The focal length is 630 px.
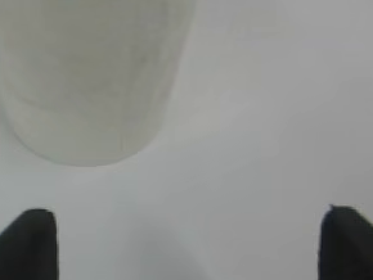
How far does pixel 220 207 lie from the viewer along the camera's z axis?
0.615 ft

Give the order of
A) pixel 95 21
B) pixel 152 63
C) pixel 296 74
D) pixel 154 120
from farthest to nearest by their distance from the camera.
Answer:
pixel 296 74 > pixel 154 120 > pixel 152 63 > pixel 95 21

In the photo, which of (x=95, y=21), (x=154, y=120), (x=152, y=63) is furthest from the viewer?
(x=154, y=120)

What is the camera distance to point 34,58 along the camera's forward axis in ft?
0.49

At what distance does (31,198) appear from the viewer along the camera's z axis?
0.603ft

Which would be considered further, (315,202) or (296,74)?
(296,74)

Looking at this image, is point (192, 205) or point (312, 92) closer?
point (192, 205)

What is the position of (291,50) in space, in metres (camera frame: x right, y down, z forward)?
(0.039, -0.033, 0.231)

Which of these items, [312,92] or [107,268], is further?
[312,92]

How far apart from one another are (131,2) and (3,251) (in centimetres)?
6.1

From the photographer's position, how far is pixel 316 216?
18.9cm

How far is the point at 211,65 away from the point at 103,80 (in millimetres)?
73

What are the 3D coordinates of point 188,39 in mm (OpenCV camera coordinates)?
(1, -37, 229)

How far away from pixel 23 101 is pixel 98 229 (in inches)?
1.62

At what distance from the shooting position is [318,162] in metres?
0.20

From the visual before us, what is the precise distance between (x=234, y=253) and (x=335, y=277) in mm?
69

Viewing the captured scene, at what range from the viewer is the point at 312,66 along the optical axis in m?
0.23

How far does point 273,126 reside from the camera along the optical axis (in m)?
0.21

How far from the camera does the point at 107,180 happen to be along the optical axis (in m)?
0.19

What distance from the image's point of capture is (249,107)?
212 millimetres

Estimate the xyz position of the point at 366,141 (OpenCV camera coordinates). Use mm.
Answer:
(58, 0, 208)

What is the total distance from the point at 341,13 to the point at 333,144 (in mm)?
67

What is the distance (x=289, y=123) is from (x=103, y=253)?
0.08 metres
